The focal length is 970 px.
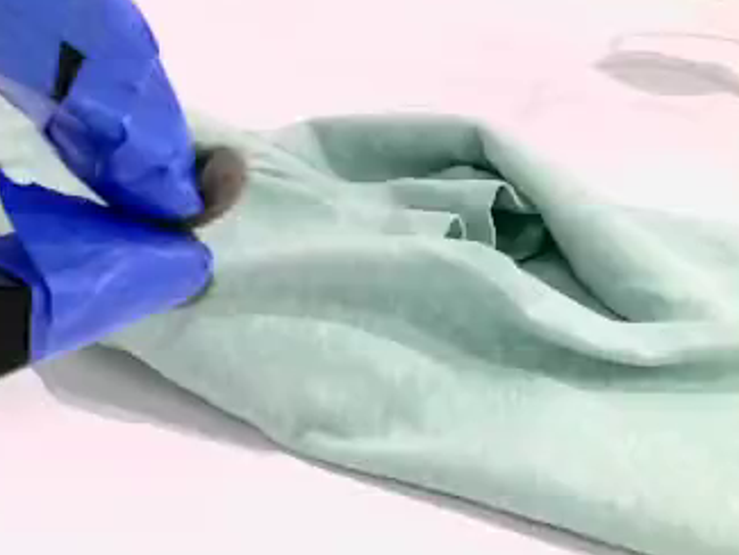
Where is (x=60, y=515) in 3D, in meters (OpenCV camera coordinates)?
(-0.051, 0.043, 0.160)

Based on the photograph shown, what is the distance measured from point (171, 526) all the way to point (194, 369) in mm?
34

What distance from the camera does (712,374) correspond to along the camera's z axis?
0.18m

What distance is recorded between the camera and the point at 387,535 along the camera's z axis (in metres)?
0.16

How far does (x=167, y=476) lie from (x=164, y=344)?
1.08 inches

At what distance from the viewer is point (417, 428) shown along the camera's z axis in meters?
0.17

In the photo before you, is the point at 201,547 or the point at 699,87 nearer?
the point at 201,547

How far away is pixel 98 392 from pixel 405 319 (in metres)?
0.06

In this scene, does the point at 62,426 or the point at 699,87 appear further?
the point at 699,87

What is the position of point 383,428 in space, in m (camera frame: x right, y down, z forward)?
(0.002, 0.029, 0.171)

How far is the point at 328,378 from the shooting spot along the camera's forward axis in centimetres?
17.4

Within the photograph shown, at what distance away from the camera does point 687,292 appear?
20.3cm

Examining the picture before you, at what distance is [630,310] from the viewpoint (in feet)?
0.68

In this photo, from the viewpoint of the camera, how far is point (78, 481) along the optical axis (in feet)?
0.55

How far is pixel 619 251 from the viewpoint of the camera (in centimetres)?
21.1

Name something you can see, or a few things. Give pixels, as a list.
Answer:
- fabric (626,346)

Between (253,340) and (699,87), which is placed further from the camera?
(699,87)
